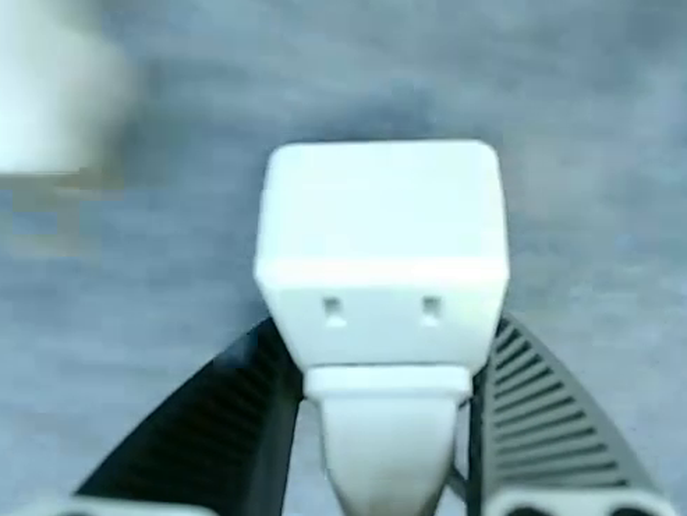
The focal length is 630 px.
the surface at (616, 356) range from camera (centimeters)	13.3
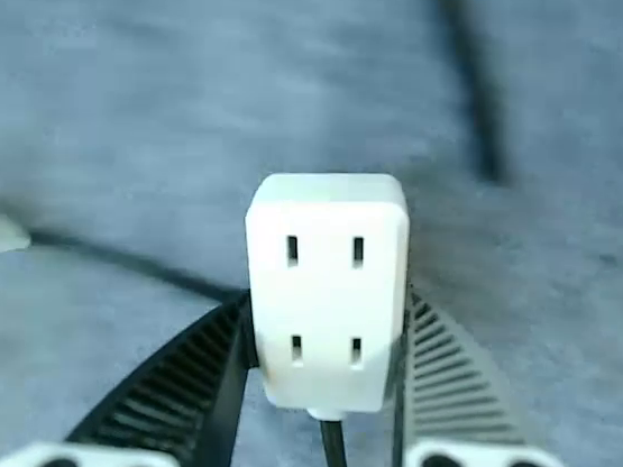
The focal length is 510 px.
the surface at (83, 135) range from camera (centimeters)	12.6
